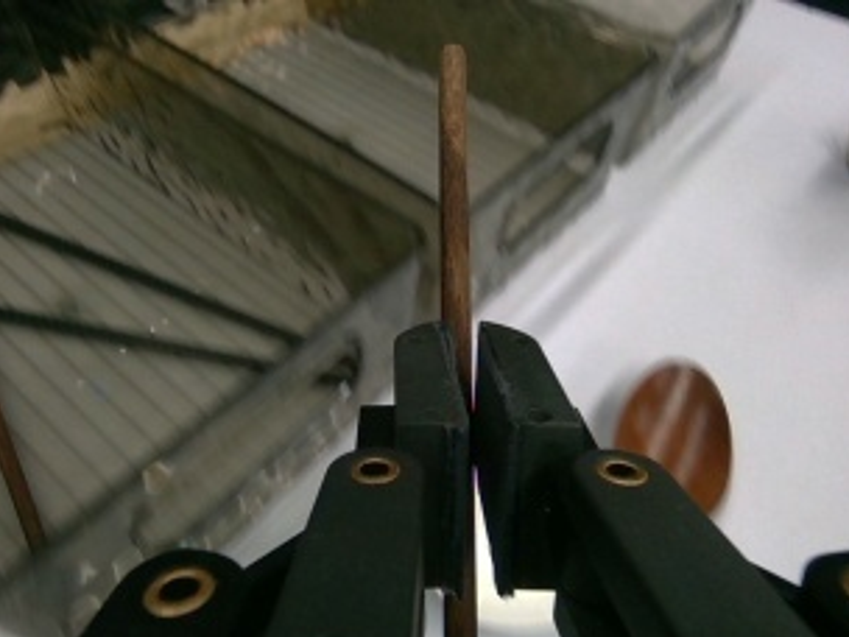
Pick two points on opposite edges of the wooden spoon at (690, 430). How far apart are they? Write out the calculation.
Real size ≈ 4.1 cm
Edge pixels: (634, 390), (731, 460)
Size in the image = √((731 - 634)² + (460 - 390)²) = 120 px
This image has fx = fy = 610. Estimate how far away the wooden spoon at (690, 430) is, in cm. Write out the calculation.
Depth = focal length × real size / size in the image = 610 × 4.1 / 120 = 20.8 cm
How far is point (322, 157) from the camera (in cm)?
22.9
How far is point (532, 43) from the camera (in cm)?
31.6
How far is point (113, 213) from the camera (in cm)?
29.4
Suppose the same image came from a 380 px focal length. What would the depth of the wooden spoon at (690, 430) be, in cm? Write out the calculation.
Depth = focal length × real size / size in the image = 380 × 4.1 / 120 = 13.0 cm
